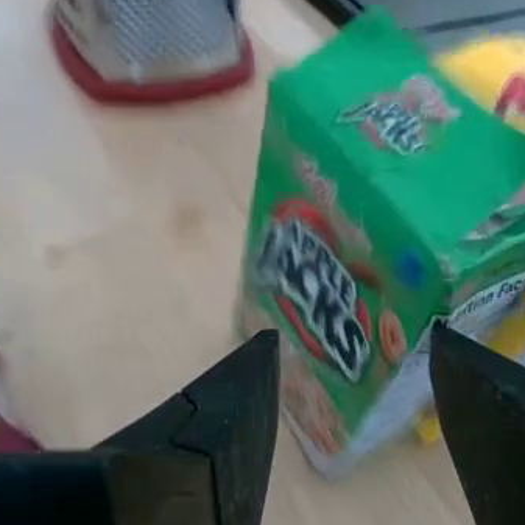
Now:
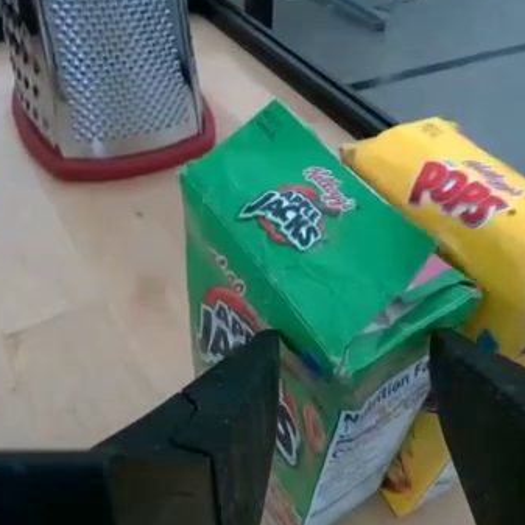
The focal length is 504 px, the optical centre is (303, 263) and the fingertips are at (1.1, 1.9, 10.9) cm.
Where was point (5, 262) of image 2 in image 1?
[45, 179]
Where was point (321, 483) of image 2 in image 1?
[384, 400]
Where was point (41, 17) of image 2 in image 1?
out of view
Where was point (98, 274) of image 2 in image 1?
[136, 198]
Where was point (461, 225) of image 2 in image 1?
out of view
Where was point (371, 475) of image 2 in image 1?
[421, 405]
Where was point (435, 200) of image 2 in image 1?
[522, 113]
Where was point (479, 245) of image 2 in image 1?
out of view
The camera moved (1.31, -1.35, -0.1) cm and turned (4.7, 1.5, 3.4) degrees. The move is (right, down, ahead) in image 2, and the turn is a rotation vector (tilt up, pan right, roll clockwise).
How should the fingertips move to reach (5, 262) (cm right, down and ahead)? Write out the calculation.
Same point in image 1: (45, 179)
Lens distortion: small
Without the rotation = (45, 179) rotated by (-4.7, -1.5, -3.4) degrees = (27, 236)
Shift in y = 236 − 262 = -26 px
Pixels from centre = 236 − 263 = -27 px
Depth = (focal length × move down − pixels from centre × move ahead) / shift = (504 × (-1.35) − (-27) × (-0.1)) / (-26) = (-680.4 − 2.7) / (-26) = -683.1 / (-26) = 26.3 cm
Right of the camera ≈ -15.7 cm
Down from the camera ≈ -0.1 cm
From the fingertips = (right, down, depth) − fingertips = (-15.7, -0.1, 26.3) − (1.1, 1.9, 10.9) = (-16.8, -2.0, 15.4) cm
Between the fingers? no
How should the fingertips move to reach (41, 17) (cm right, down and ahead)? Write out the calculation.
Same point in image 1: out of view, so can't triangulate
Depth ≈ 24.5 cm
Right of the camera ≈ -12.9 cm
Down from the camera ≈ -12.1 cm
From the fingertips = (right, down, depth) − fingertips = (-12.9, -12.1, 24.5) − (1.1, 1.9, 10.9) = (-14.0, -14.0, 13.6) cm
Between the fingers? no
